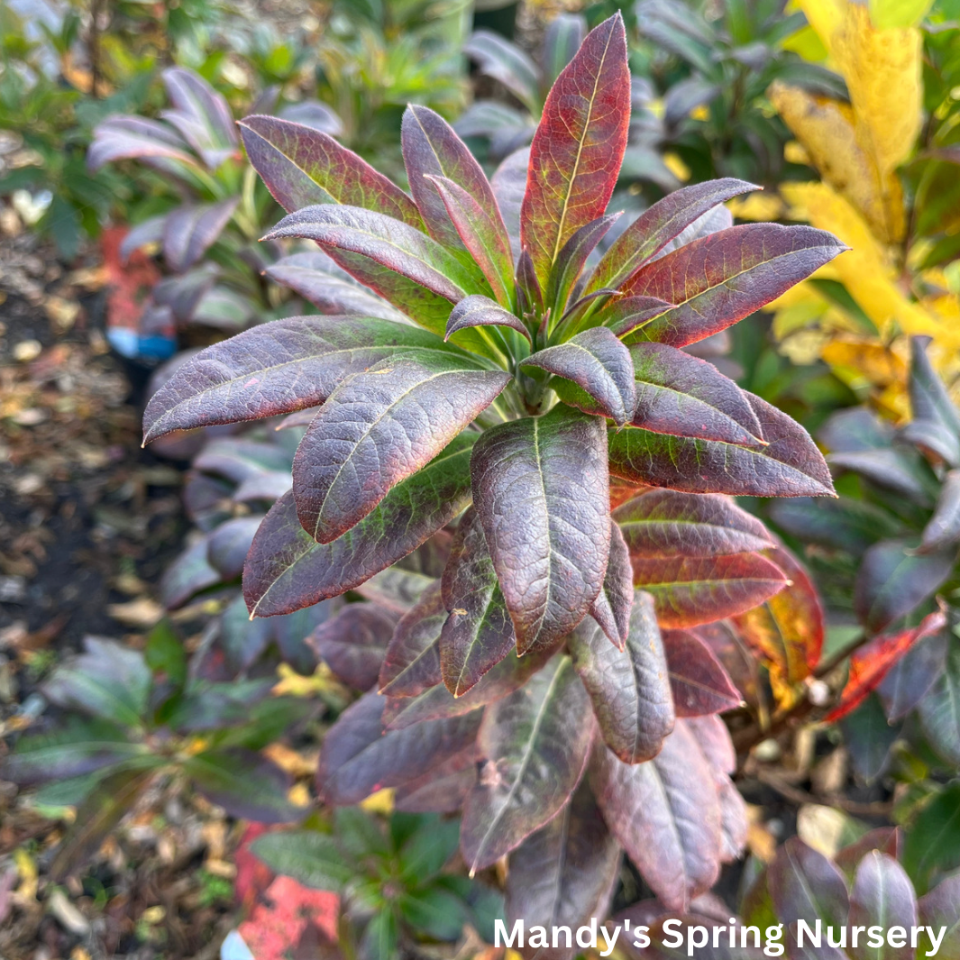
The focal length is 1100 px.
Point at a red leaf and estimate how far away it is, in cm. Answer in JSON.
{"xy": [578, 146], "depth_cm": 25.1}
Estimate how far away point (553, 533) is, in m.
0.217
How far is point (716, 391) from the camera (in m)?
0.223
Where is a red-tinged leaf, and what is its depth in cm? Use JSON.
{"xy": [278, 369], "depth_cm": 23.3}
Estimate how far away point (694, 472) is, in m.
0.234
